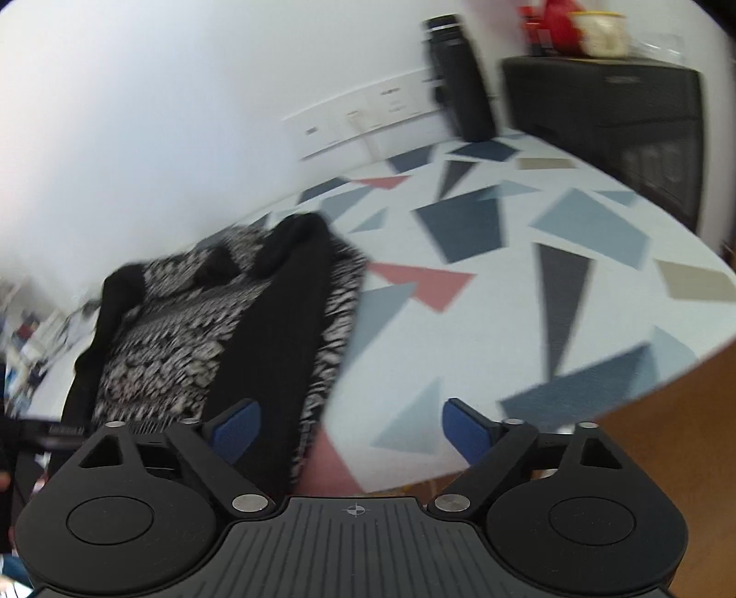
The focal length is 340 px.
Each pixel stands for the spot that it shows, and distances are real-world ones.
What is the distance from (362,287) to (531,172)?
291mm

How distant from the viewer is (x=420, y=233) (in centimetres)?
37.2

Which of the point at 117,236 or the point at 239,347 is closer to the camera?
the point at 239,347

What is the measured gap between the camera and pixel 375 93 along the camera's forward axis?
0.558 meters

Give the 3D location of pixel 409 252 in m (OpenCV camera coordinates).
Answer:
(0.059, -0.068, 0.351)

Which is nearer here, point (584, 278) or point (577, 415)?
point (577, 415)

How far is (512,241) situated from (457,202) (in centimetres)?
12.2

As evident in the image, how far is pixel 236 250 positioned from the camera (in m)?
0.448

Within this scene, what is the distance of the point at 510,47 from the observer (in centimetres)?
47.7

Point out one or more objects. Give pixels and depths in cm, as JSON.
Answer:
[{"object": "tabletop", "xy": [575, 295], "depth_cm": 22.4}]

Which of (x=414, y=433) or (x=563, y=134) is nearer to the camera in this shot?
(x=414, y=433)

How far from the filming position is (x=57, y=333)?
2.467 ft

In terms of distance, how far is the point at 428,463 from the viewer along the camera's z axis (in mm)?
182

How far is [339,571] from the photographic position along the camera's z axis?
0.133 feet

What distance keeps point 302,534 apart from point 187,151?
75.8cm

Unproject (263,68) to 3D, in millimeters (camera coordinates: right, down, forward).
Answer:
(-172, -480, 516)

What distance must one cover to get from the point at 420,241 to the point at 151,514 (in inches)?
13.83

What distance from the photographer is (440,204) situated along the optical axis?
40.7 cm
